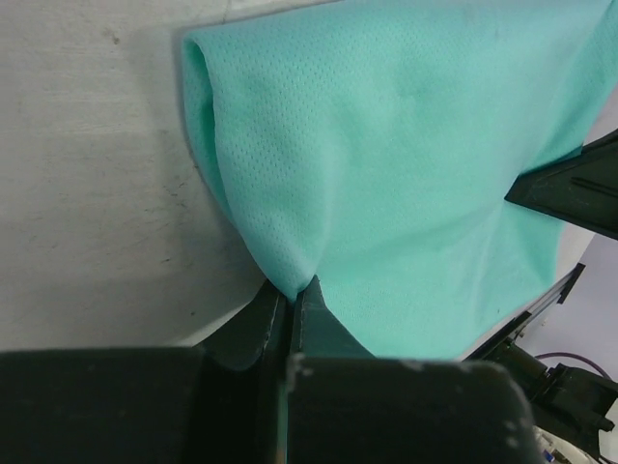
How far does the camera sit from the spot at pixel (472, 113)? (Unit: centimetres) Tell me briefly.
The camera is separated from the spot at pixel (472, 113) by 15 centimetres.
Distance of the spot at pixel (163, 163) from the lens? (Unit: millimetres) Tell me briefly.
The spot at pixel (163, 163) has a depth from the camera of 99 millimetres.
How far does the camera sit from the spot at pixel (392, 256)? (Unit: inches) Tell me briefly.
From where the picture was taken, the spot at pixel (392, 256) is about 7 inches away.
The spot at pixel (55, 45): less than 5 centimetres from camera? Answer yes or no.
no
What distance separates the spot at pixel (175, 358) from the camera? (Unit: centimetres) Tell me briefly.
Seen from the camera, the spot at pixel (175, 358) lies at a depth of 3 centimetres.
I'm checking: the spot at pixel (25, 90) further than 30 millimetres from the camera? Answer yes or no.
yes
